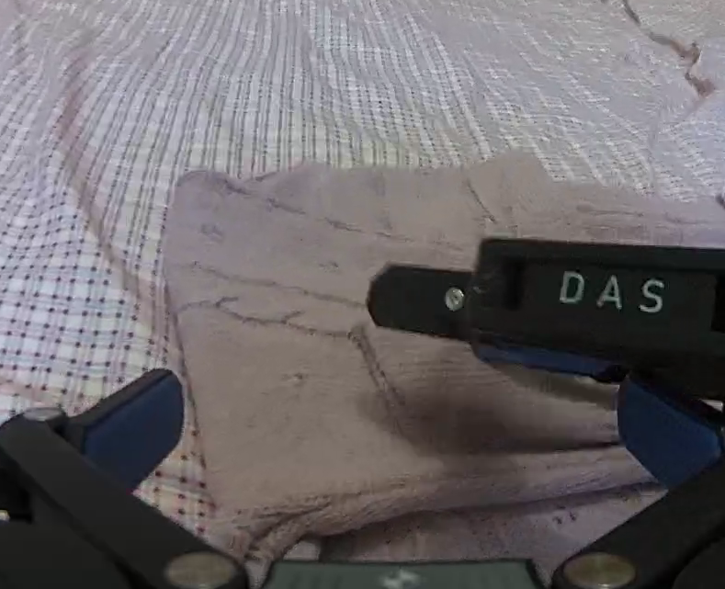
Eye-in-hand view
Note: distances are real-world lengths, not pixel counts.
the spot at <491, 384>–the spot at <498, 525> distance: 6 centimetres
the spot at <190, 477> camera range: 18 centimetres
3D distance between the spot at <322, 49> and the spot at <190, 477>: 38 centimetres
the spot at <498, 525> depth value: 18 centimetres
